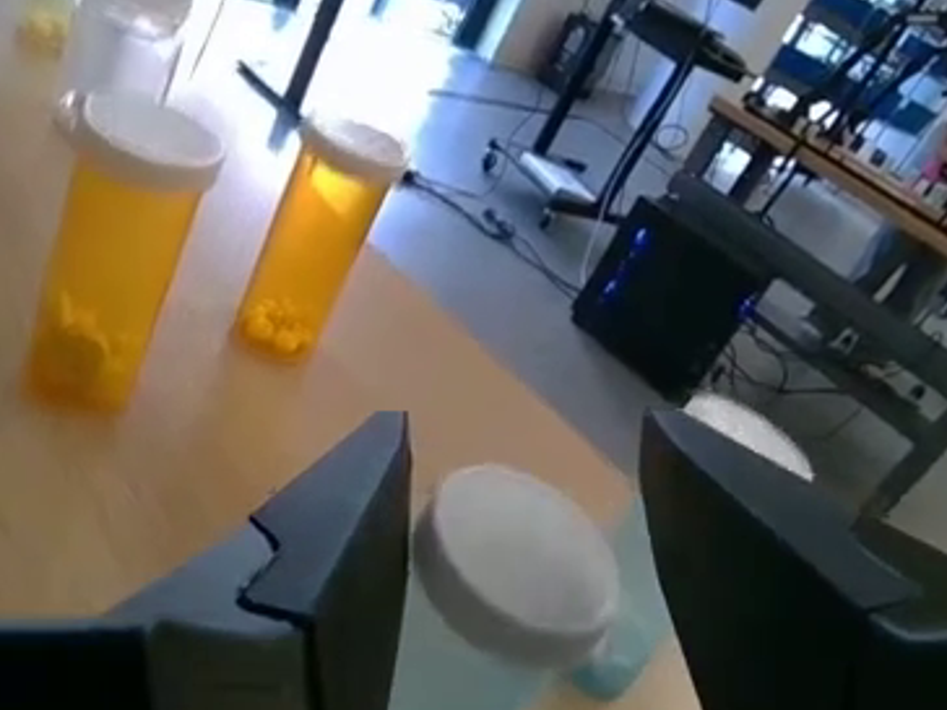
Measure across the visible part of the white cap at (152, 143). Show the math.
Actual size ≈ 2.3 cm
Edge pixels: (82, 117), (216, 168)
Size in pixels = √((216 − 82)² + (168 − 117)²) = 143 px
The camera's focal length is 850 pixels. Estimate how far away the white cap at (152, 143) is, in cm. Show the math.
Distance = focal length × actual size / size in pixels = 850 × 2.3 / 143 = 13.7 cm
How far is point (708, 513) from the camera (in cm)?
8.4
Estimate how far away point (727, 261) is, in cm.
254.3
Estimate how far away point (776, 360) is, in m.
3.010
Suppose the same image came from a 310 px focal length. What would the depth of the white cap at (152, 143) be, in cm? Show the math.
Distance = focal length × actual size / size in pixels = 310 × 2.3 / 143 = 5.0 cm
